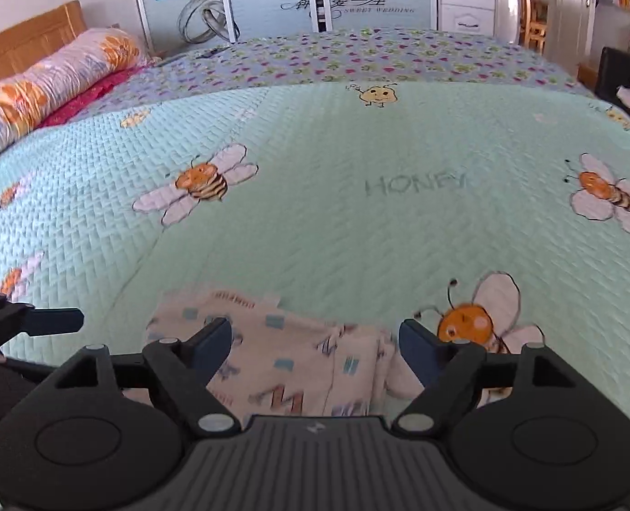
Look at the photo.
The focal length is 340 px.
(1) the depth at pixel <350, 41>?
[A] 1011 millimetres [B] 599 millimetres
Solution: A
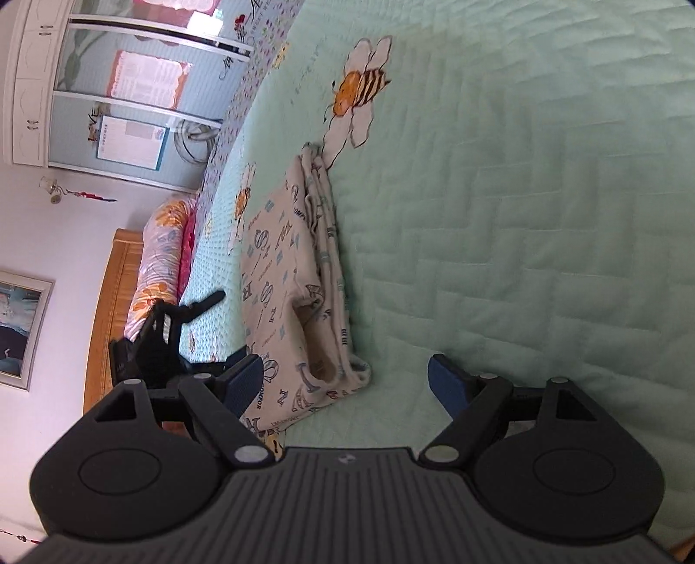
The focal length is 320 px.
(2) the depth at pixel <571, 117>?
[A] 96 millimetres [B] 148 millimetres [C] 40 millimetres [D] 62 millimetres
Solution: A
